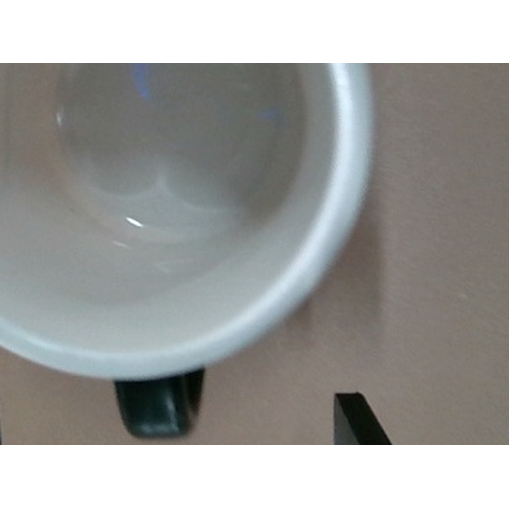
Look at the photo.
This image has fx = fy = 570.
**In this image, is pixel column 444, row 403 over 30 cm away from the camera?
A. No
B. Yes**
A

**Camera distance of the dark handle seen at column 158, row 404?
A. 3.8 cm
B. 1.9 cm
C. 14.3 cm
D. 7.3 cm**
C

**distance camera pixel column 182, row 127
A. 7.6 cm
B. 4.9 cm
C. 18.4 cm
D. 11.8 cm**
C

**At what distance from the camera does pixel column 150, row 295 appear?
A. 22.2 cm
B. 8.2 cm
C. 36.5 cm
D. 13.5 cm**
D

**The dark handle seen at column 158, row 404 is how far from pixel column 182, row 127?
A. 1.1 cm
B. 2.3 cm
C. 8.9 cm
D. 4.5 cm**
C

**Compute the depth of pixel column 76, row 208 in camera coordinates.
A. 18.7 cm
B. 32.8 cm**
A

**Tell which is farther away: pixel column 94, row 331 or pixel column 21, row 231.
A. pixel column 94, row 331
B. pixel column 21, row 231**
B

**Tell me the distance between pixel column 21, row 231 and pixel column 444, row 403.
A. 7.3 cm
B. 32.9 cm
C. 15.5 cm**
C

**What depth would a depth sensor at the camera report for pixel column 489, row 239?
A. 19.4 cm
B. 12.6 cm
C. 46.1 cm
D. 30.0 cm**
A

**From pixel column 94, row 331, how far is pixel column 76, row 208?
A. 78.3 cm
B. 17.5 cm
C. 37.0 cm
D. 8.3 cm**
D

